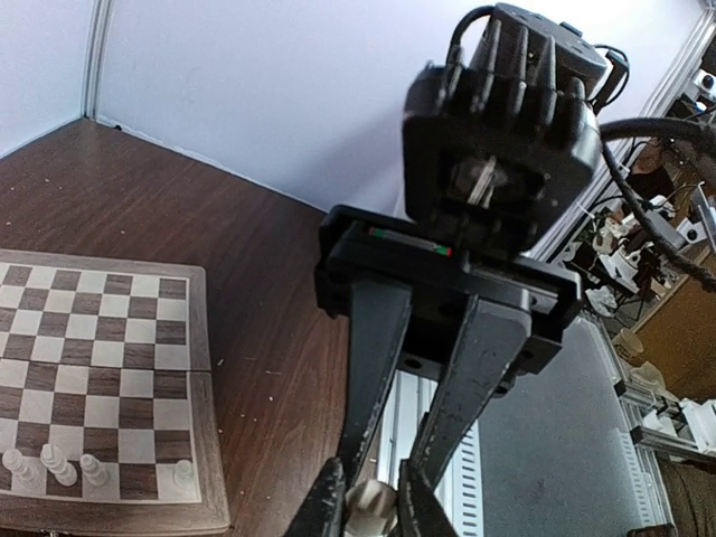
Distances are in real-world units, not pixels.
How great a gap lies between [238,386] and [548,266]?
31.9cm

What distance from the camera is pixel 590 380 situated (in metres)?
0.616

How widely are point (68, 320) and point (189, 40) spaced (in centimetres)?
54.6

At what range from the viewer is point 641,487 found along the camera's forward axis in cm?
45.4

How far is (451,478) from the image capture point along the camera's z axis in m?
0.365

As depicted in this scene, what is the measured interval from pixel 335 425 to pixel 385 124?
493 mm

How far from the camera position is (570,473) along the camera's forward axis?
1.404ft

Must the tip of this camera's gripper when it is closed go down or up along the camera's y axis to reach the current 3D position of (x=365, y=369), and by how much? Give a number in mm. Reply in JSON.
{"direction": "up", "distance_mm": 26}

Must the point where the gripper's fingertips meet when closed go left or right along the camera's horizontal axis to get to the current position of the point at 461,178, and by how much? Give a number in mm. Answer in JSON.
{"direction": "right", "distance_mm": 19}

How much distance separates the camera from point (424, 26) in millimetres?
507

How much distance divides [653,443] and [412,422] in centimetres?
52.8

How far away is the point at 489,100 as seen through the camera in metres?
0.054

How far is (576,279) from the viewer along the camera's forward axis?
0.407 feet

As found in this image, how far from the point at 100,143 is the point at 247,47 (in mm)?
318

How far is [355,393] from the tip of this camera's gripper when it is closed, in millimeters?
25

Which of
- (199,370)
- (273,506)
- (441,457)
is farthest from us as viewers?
(199,370)

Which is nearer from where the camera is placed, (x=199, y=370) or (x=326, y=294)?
(x=326, y=294)

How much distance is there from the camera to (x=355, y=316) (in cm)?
11.8

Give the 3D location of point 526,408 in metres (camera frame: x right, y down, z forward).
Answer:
(0.229, 0.187, 0.494)

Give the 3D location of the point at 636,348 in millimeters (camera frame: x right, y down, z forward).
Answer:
(1988, 508, 2292)

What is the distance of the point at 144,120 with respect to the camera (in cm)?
64.2

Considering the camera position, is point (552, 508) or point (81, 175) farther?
point (81, 175)

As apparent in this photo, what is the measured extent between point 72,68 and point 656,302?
10.973ft

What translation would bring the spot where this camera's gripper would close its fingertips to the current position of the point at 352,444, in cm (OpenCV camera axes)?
(-0.6, -0.6, 0.8)

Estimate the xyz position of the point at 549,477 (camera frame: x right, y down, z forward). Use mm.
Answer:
(239, 259, 412)

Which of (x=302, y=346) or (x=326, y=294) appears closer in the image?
(x=326, y=294)

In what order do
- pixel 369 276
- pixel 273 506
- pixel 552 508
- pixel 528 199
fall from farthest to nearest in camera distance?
pixel 552 508
pixel 273 506
pixel 369 276
pixel 528 199
